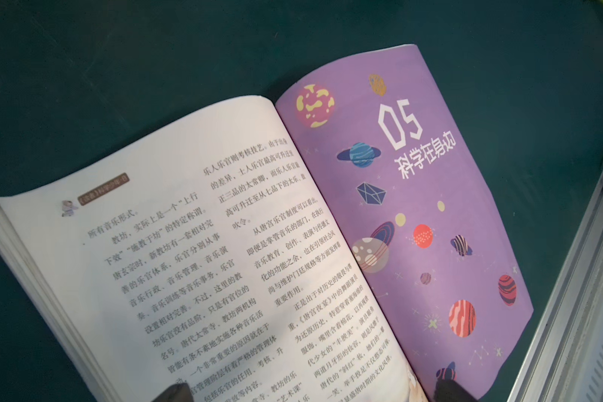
Tell me whether the jaws would still fall short of the book page located at (189, 250) once pushed 100 mm along their axis. (Y/N) N
Which way to the book page located at (189, 250) from the tool tip, left or right? left
Give the up/down error between the gripper's forward axis and the book page located at (189, 250), measured in the wrist camera view. Measure in millimetres. Positive means down. -15
